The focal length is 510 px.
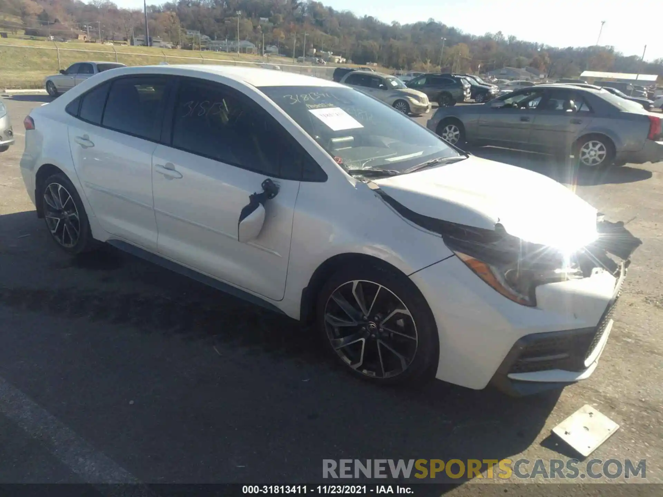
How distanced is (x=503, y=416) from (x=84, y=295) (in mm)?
3220

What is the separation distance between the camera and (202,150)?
3541 mm

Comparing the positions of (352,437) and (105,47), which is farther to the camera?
(105,47)

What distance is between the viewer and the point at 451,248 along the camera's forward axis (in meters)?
2.63

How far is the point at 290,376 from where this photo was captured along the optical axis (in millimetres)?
3139

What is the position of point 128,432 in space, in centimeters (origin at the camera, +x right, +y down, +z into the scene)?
(-104, 94, 260)

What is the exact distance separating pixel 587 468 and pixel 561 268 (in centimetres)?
100

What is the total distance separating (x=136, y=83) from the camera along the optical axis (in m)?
4.12

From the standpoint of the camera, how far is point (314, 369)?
323 cm

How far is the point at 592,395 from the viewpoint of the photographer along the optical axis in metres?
3.09

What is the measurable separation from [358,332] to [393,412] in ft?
1.63

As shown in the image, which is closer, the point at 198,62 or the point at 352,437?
the point at 352,437

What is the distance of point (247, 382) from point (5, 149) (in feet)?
26.9

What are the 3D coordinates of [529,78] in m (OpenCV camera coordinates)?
(28.88, -24.79, 73.94)

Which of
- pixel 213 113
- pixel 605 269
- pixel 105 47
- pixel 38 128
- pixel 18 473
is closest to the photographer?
pixel 18 473

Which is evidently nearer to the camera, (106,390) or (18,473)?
(18,473)

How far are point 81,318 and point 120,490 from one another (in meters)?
1.80

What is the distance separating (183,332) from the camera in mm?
3594

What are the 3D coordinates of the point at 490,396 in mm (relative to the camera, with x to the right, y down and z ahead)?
(962, 891, 3055)

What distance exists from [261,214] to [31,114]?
3.26 m

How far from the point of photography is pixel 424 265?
2.64m

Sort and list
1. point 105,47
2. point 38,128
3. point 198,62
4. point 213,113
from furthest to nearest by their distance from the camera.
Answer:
point 105,47 → point 198,62 → point 38,128 → point 213,113

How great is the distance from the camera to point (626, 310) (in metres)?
4.23
